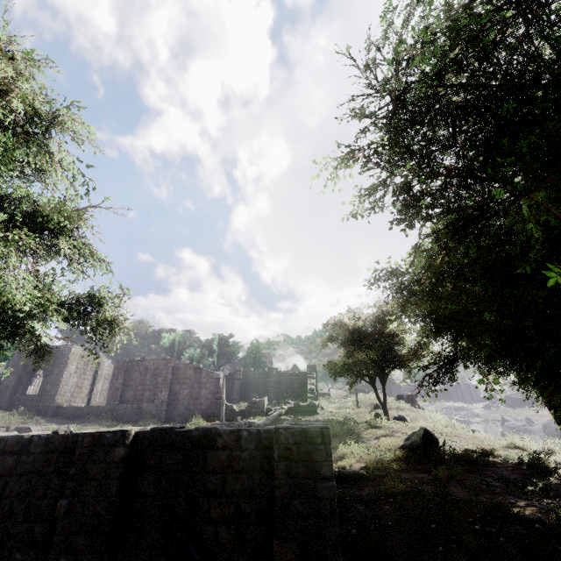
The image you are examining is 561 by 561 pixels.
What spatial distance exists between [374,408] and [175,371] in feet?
65.9

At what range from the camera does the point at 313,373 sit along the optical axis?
32094 mm

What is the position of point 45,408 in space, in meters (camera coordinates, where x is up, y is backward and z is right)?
(-12.25, -26.77, -22.46)

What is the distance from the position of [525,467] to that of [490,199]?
13.9m

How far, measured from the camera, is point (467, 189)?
378 cm

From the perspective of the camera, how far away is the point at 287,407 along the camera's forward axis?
25.4 metres

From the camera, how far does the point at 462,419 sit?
2406 inches

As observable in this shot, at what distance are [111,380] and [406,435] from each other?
26.9 metres

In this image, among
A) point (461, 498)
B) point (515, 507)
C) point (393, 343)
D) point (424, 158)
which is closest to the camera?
point (424, 158)

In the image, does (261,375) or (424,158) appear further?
(261,375)

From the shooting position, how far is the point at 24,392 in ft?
92.3

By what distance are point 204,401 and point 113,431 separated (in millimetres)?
21155

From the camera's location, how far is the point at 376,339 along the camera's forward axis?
23.8m

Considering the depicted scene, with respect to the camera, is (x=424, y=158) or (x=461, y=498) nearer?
(x=424, y=158)

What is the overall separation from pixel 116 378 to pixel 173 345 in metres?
41.2

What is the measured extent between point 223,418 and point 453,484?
18061 millimetres

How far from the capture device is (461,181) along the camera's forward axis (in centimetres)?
366

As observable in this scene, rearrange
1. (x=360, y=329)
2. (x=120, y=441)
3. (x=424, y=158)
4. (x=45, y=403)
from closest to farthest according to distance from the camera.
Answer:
(x=424, y=158) < (x=120, y=441) < (x=360, y=329) < (x=45, y=403)

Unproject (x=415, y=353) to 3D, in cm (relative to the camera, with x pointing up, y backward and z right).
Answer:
(-530, -2033, 981)

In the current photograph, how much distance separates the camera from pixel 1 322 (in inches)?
277

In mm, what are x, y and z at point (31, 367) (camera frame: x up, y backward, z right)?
(-8954, -28797, -25602)

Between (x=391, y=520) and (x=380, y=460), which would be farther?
(x=380, y=460)

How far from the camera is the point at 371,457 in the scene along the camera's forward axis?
12.8 m
